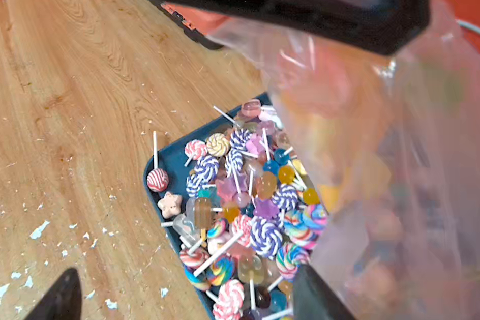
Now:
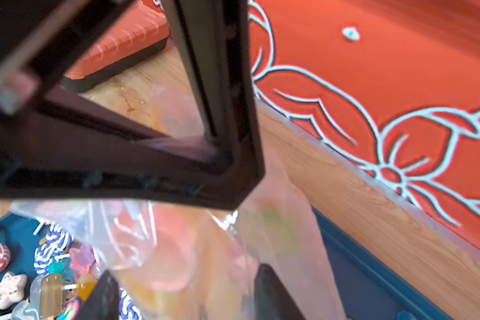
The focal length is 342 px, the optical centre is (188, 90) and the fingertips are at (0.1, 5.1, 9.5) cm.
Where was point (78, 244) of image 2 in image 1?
[221, 177]
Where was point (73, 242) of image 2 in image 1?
[217, 176]
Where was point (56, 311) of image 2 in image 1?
[207, 226]
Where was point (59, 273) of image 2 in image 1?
[207, 197]
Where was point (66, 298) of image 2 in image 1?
[213, 218]
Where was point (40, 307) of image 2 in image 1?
[195, 220]
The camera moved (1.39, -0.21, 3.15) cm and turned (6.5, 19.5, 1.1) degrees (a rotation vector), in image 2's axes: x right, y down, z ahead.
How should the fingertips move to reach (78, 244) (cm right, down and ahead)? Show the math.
Same point in image 1: (221, 177)
Lens distortion: small
With the camera's turn undone = (221, 177) rotated by (-6.5, -19.5, -1.1) degrees = (104, 223)
Disparity in x = 104 − 78 = 26 px
Pixels from centre = 104 − 188 = -84 px
Depth = (focal length × move right − pixels from centre × move ahead) ÷ disparity = (342 × 1.39 − (-84) × 3.15) ÷ 26 = (475.38 − (-264.6)) ÷ 26 = 739.98 ÷ 26 = 28.5 cm
Right of the camera ≈ -9.2 cm
Down from the camera ≈ 12.0 cm
Offset = (right, down, depth) − fingertips = (-9.2, 12.0, 28.5) − (0.1, 5.1, 9.5) = (-9.3, 6.9, 19.0) cm
Would closing now pinch that exact spot? no
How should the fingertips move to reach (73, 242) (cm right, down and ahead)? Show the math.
Same point in image 1: (217, 176)
Lens distortion: small
With the camera's turn undone = (217, 176) rotated by (-6.5, -19.5, -1.1) degrees = (100, 223)
Disparity in x = 100 − 73 = 27 px
Pixels from centre = 100 − 188 = -88 px
Depth = (focal length × move right − pixels from centre × move ahead) ÷ disparity = (342 × 1.39 − (-88) × 3.15) ÷ 27 = (475.38 − (-277.2)) ÷ 27 = 752.58 ÷ 27 = 27.9 cm
Right of the camera ≈ -9.4 cm
Down from the camera ≈ 11.6 cm
Offset = (right, down, depth) − fingertips = (-9.4, 11.6, 27.9) − (0.1, 5.1, 9.5) = (-9.5, 6.5, 18.4) cm
Would closing now pinch that exact spot? no
